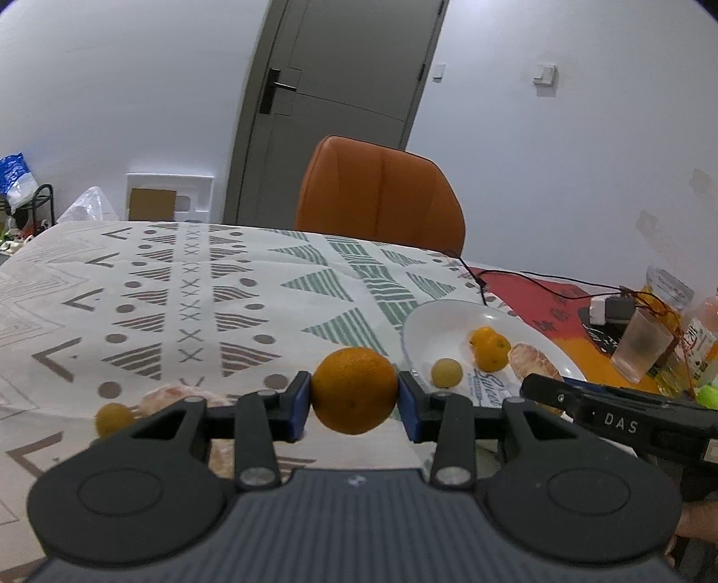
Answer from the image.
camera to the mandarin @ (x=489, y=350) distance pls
30.2 cm
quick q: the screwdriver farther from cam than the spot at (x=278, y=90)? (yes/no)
No screwdriver in this image
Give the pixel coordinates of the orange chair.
(x=382, y=193)
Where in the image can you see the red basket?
Not in view
